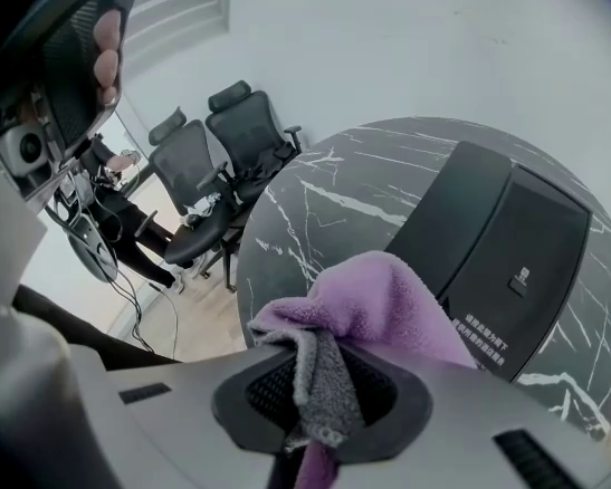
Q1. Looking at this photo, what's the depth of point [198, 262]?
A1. about 53.7 in

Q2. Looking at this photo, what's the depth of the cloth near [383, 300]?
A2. about 3.8 in

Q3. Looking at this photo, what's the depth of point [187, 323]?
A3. about 45.8 in

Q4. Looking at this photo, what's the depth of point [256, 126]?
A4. about 45.5 in

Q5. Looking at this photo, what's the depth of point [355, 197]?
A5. about 9.5 in

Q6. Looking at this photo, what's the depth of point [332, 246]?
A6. about 7.8 in

